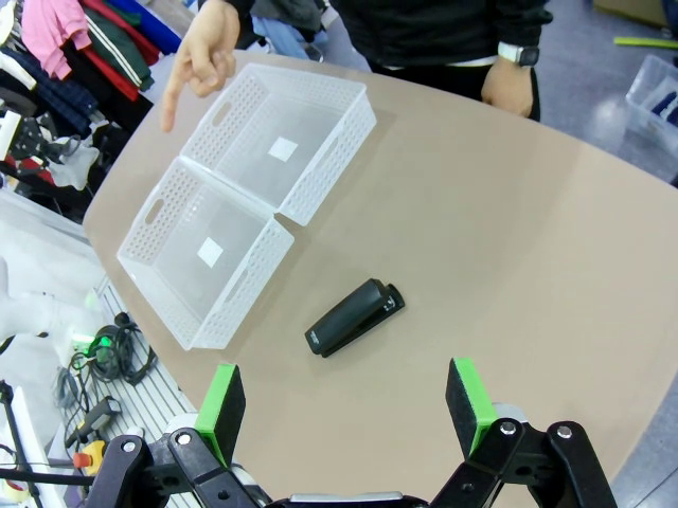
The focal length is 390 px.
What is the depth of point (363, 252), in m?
0.489
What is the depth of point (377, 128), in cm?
54.6
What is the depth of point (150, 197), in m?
0.622
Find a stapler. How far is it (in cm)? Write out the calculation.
Position in the image: (354, 319)
Endpoints: (310, 344), (395, 287)
Size in the image = √((395 − 310)² + (344 − 287)²) = 102 px
Actual size ≈ 11.9 cm
Distance = focal length × actual size ÷ size in the image = 390 × 11.9 ÷ 102 = 45.5 cm
